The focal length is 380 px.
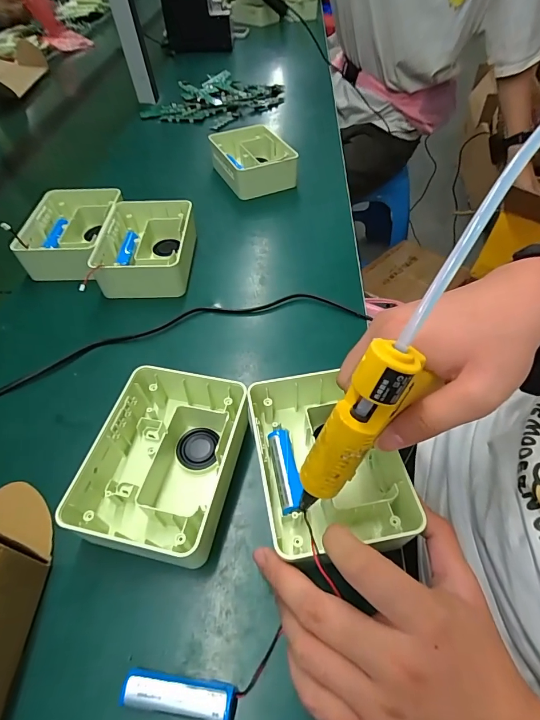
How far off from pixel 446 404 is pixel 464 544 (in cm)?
19.1

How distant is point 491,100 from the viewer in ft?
6.029

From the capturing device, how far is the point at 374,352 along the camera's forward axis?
0.208 meters

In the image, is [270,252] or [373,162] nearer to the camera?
[270,252]

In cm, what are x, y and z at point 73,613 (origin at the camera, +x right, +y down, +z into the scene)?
(-13.8, 17.8, 27.0)

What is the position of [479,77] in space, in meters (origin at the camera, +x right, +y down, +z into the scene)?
(1.136, -1.534, 2.090)

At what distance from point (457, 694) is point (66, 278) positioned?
53.7cm

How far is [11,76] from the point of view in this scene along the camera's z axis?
1.140 metres

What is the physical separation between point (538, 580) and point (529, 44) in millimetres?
1144

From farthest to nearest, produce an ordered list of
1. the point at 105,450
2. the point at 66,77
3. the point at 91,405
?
1. the point at 66,77
2. the point at 91,405
3. the point at 105,450

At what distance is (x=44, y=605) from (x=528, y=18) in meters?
1.298

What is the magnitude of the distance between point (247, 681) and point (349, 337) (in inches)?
11.94

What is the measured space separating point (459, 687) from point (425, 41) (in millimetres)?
1162

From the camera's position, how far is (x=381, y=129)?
1.060 m

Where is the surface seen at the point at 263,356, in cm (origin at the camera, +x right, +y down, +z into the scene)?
(-0.7, -0.4, 41.3)

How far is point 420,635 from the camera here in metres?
0.202

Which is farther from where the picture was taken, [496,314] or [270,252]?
[270,252]

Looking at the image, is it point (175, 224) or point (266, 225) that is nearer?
point (175, 224)

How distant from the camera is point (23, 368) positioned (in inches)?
22.61

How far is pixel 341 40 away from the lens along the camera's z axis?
1212mm

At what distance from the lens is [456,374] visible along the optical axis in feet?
0.773

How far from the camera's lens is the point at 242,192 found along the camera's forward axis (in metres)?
0.599

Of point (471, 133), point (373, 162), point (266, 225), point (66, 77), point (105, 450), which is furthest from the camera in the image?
point (471, 133)
